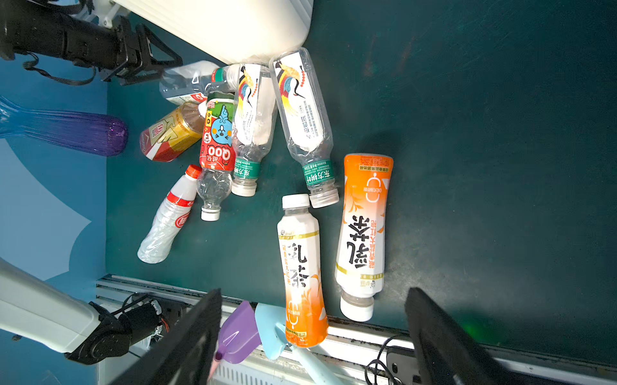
Wiping the photo from its left edge toward its right edge, which gets reached sooner, the green label located at 318,171 or the bottle located at 174,209?
Answer: the bottle
Suppose the camera were aimed squarely at the green label located at 318,171. Which way, left or right, should it pan to center the bottle located at 174,209?
Answer: left
